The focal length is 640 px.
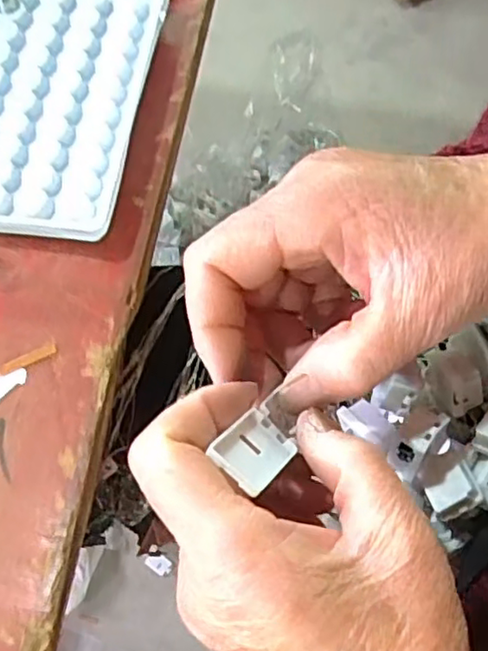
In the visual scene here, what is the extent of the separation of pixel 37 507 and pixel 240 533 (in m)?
0.095

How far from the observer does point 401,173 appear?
201mm

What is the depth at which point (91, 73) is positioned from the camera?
29.7 centimetres

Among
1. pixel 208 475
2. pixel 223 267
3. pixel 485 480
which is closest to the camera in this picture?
pixel 208 475

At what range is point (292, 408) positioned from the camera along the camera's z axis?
0.204 meters

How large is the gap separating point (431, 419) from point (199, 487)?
0.103 metres

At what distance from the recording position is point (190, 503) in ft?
0.518

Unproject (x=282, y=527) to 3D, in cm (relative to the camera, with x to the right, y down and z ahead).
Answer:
(1.0, 5.3, 15.7)

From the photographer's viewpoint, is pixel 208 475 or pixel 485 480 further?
pixel 485 480

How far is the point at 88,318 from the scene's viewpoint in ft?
0.825

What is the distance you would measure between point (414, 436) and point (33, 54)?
0.223m

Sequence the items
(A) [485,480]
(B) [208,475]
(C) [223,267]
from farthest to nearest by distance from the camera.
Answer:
(A) [485,480]
(C) [223,267]
(B) [208,475]

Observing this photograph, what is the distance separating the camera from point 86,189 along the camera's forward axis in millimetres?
268

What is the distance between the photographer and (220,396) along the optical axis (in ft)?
0.621

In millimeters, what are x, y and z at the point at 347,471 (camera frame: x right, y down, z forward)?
(30, 42, 176)

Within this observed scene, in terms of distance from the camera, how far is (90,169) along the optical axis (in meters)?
0.274

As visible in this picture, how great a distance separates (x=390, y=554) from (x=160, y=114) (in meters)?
0.213

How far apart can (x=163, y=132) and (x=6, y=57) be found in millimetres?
71

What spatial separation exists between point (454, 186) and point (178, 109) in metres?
0.141

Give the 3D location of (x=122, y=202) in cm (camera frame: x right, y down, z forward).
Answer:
(-4.6, -4.5, 27.2)

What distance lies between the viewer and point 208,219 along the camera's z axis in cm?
80.4

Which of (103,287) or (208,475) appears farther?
(103,287)

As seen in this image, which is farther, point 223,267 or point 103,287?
point 103,287
